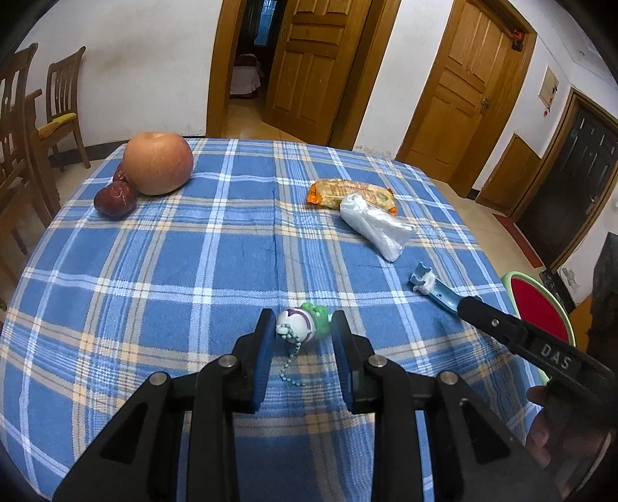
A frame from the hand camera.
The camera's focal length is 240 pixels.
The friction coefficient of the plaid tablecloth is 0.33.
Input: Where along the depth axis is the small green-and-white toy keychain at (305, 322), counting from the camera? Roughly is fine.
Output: about 11 centimetres
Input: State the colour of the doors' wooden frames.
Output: brown
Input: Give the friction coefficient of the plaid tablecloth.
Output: 0.33
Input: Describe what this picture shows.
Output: A black gripper reaches over a table with a blue plaid cloth, on which lie a round reddish fruit, smaller dark fruits, wrapped packets and a small toy, with wooden chairs and doors behind.
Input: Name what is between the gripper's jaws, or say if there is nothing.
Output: a small round toy with a beaded chain
